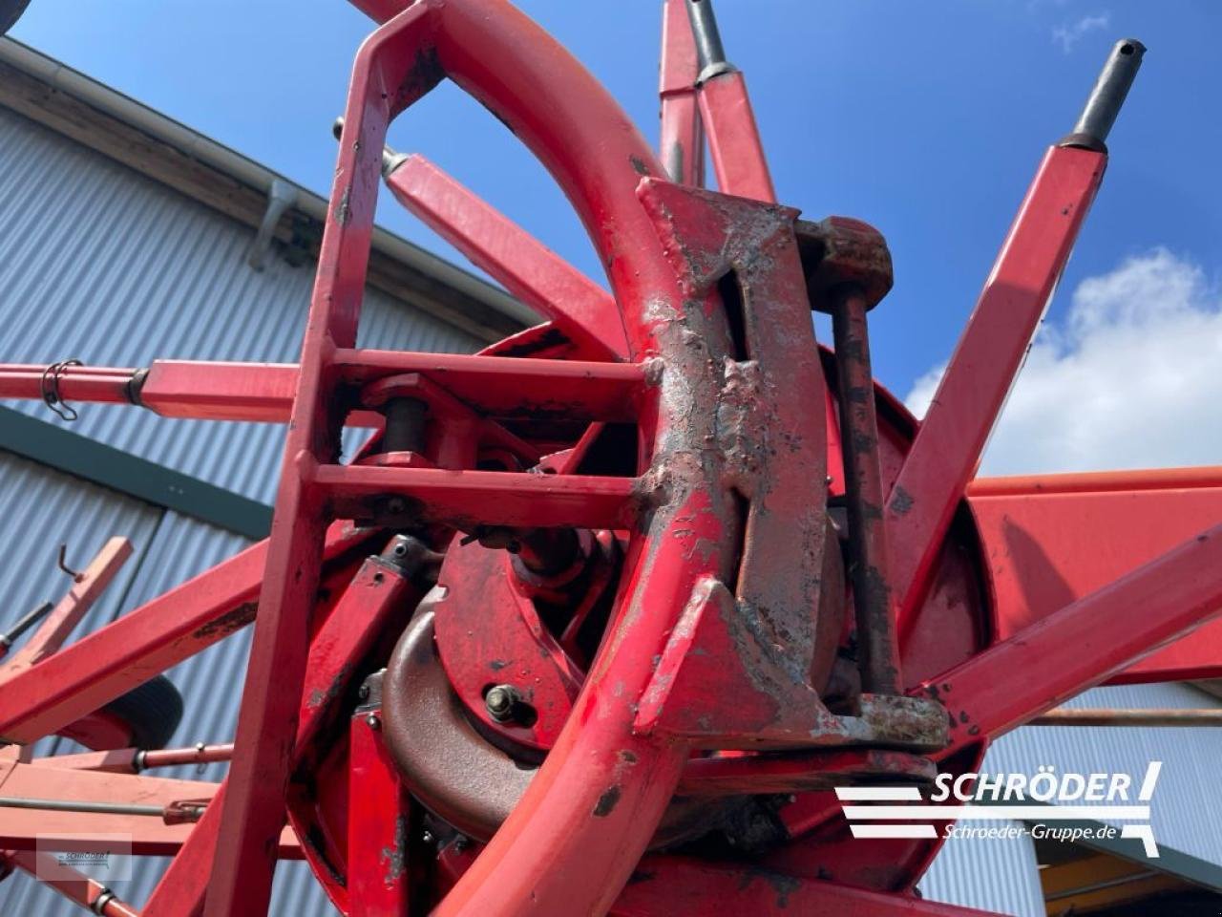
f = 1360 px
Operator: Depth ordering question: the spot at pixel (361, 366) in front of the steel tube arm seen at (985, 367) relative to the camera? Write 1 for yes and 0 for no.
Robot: 1
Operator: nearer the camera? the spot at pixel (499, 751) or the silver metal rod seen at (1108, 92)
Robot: spot at pixel (499, 751)
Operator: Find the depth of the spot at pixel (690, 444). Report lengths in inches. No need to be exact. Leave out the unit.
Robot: 42
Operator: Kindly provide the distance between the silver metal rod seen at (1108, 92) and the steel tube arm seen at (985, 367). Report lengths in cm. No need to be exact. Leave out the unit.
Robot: 35
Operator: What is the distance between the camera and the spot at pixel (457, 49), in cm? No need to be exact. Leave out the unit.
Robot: 125
